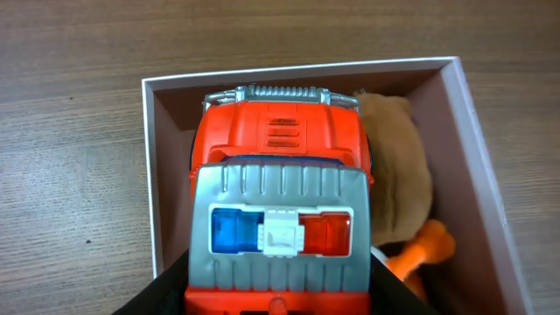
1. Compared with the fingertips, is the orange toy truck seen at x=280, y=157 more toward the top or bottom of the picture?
The orange toy truck seen at x=280, y=157 is closer to the top edge than the fingertips.
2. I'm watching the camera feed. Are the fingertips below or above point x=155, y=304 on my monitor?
The fingertips appear above point x=155, y=304 in the 2D image.
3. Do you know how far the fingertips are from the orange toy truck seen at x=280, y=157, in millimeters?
About 39 mm straight-line.
